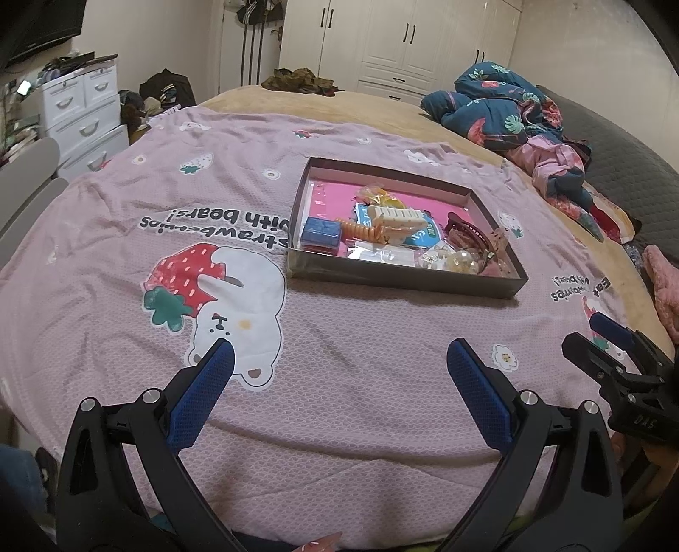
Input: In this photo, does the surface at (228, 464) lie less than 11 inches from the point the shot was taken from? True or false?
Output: true
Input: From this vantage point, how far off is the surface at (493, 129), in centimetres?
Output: 92.3 centimetres
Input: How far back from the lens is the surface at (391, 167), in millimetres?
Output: 489 millimetres
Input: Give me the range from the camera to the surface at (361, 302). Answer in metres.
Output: 0.259 metres
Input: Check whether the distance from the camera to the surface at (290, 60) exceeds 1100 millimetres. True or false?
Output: true
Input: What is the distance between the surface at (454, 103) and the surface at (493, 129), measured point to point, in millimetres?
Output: 285 millimetres
